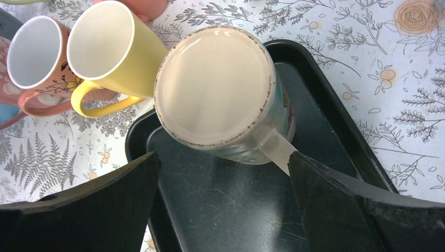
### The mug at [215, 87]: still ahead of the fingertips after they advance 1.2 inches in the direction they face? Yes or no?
No

